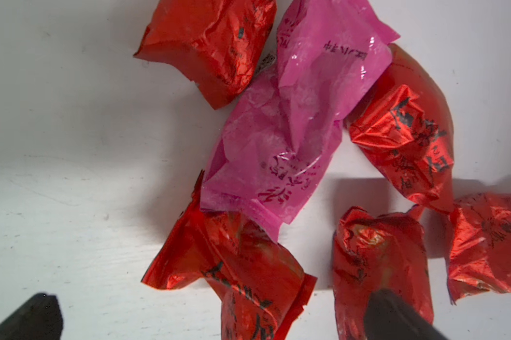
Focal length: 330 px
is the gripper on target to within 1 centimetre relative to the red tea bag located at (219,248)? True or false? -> false
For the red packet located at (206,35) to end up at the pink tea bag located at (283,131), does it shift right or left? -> right
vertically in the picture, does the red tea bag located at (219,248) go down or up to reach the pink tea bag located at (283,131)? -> up
